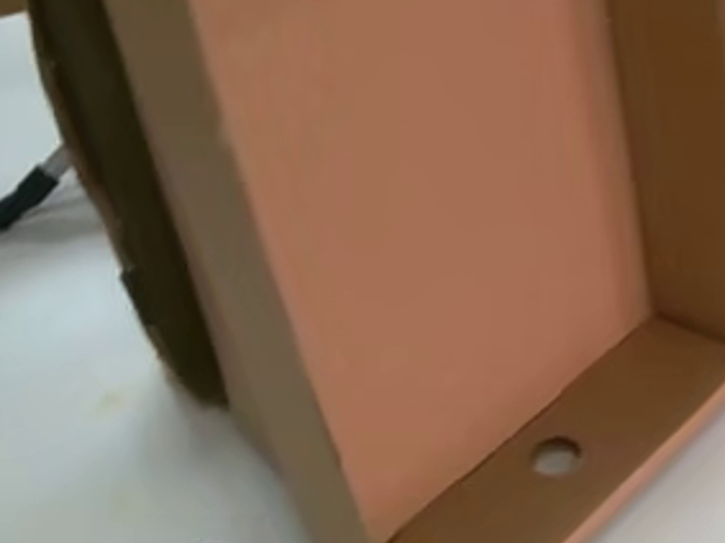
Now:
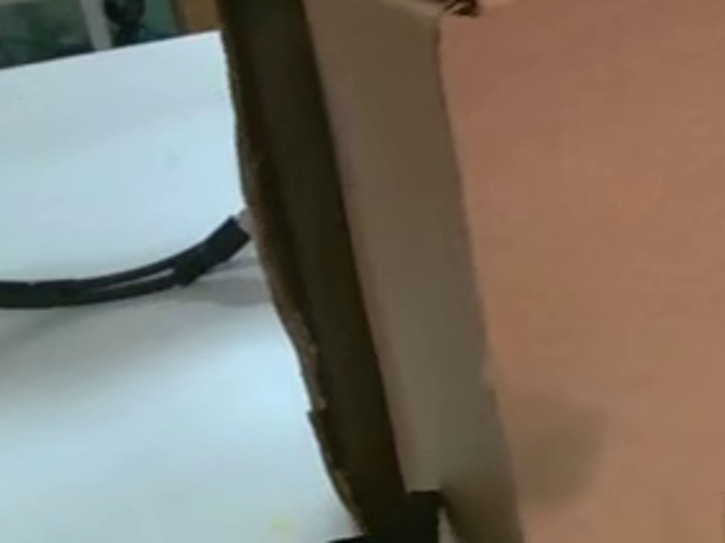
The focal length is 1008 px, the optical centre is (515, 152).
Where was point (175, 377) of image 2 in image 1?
[1, 303]
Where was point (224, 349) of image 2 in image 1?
[44, 277]
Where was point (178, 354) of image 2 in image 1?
[1, 285]
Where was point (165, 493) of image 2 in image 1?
[3, 389]
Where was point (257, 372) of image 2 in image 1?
[77, 289]
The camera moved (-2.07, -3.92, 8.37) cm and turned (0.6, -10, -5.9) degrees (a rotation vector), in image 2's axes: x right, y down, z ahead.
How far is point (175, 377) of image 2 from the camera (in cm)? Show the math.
Same point in image 1: (1, 303)
Lens distortion: small
Corrected for the turn = (1, 303) rotated by (-0.6, 10, 5.9) degrees = (194, 262)
Disparity in y = 262 - 377 = -115 px
Pixels from centre = 262 - 152 = 110 px
Depth = (focal length * move down - pixels from centre * move ahead) / disparity = (1008 * (-3.92) - 110 * 8.37) / (-115) = (-3951.36 - 920.7) / (-115) = -4872.06 / (-115) = 42.4 cm
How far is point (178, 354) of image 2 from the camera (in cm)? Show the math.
Same point in image 1: (1, 285)
Lens distortion: small
Corrected for the turn = (1, 285) rotated by (-0.6, 10, 5.9) degrees = (195, 245)
Disparity in y = 245 - 354 = -109 px
Pixels from centre = 245 - 152 = 93 px
Depth = (focal length * move down - pixels from centre * move ahead) / disparity = (1008 * (-3.92) - 93 * 8.37) / (-109) = (-3951.36 - 778.41) / (-109) = -4729.77 / (-109) = 43.4 cm
